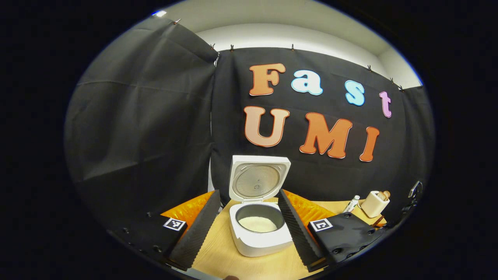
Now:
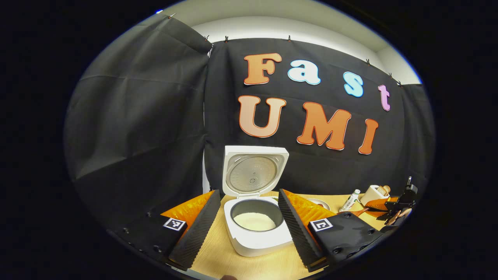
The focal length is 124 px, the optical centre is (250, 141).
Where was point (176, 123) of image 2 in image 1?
[184, 131]
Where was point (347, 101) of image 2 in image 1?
[348, 110]
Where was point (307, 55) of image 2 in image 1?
[310, 65]
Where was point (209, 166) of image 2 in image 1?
[215, 173]
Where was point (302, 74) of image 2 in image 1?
[305, 84]
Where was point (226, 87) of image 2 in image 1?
[232, 97]
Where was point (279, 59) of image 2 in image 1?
[283, 69]
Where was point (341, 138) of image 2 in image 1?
[342, 146]
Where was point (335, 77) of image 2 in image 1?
[337, 87]
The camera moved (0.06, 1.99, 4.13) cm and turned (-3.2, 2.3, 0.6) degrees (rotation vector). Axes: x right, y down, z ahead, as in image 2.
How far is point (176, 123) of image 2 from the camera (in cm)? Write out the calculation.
In image 1: (184, 131)
Lens distortion: too large to triangulate
Depth by eye ≈ 63.1 cm
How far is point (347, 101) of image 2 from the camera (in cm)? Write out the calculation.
In image 1: (348, 110)
Lens distortion: too large to triangulate
Depth by eye ≈ 57.9 cm
